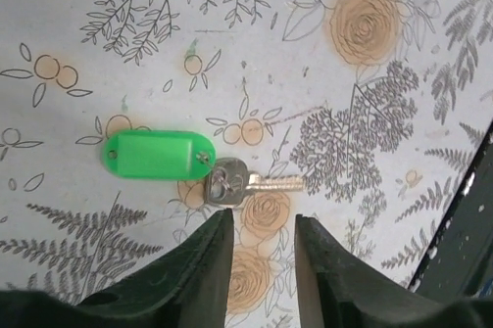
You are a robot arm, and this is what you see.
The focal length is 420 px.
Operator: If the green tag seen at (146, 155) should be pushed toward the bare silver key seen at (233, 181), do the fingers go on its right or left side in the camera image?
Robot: Left
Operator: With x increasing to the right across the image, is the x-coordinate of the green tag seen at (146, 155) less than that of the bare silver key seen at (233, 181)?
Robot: Yes
